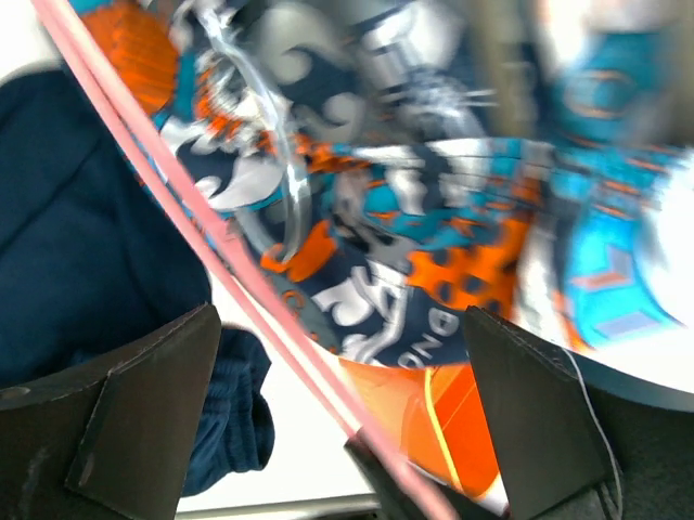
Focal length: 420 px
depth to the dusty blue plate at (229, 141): Dusty blue plate not visible
blue-white-orange patterned shorts in view: Yes
